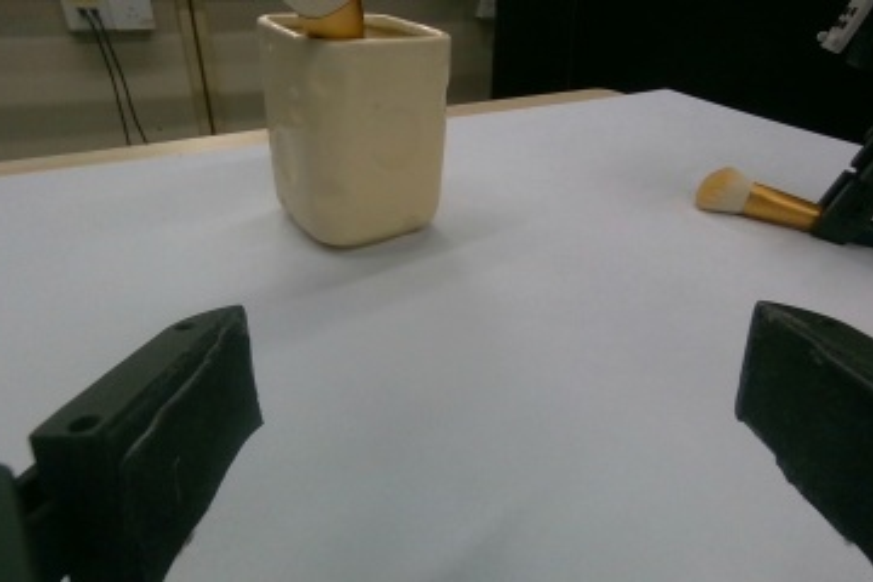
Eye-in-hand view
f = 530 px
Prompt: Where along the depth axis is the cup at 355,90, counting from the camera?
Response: 244 mm

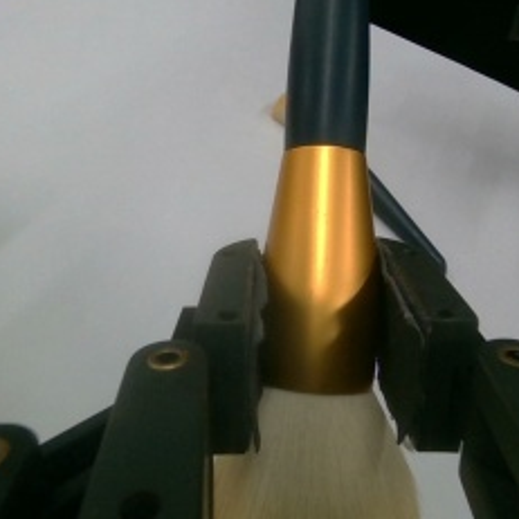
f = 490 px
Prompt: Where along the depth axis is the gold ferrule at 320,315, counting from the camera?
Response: 77 mm

